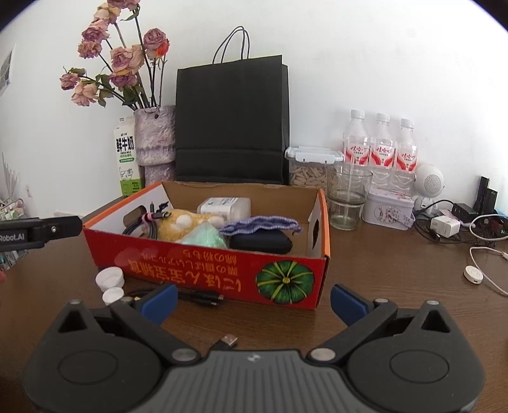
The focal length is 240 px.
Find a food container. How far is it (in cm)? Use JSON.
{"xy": [387, 208], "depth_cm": 41.2}
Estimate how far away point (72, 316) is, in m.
0.064
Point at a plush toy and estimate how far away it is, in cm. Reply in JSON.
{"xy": [182, 221], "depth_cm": 29.8}
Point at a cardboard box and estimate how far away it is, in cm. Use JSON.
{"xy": [291, 280], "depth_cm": 22.6}
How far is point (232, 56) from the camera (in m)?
0.471
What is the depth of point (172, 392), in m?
0.040
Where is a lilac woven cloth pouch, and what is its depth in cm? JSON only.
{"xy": [249, 225], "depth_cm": 26.3}
